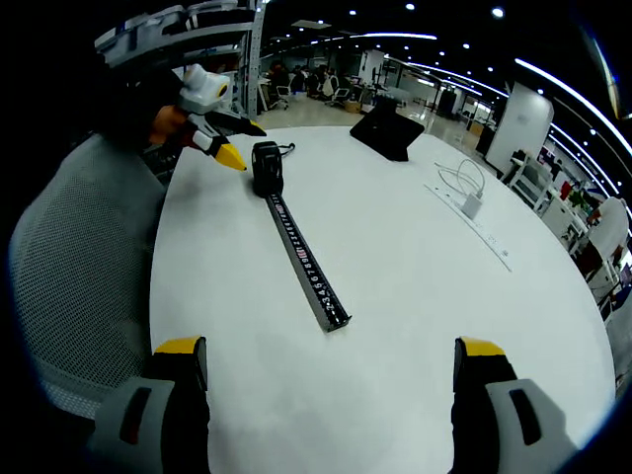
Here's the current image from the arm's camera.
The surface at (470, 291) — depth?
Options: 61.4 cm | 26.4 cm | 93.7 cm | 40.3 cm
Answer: 26.4 cm
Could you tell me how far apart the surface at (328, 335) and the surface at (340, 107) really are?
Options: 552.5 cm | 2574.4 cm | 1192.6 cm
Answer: 552.5 cm
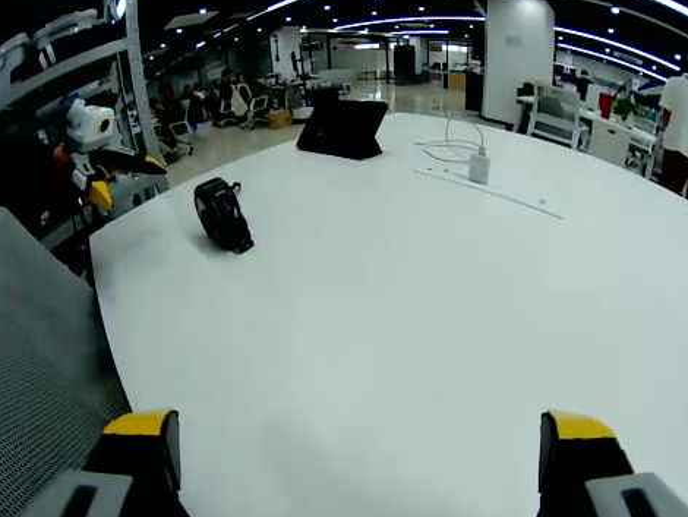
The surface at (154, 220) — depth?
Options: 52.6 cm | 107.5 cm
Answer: 52.6 cm
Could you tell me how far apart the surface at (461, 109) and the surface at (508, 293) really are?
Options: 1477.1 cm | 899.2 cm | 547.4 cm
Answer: 547.4 cm
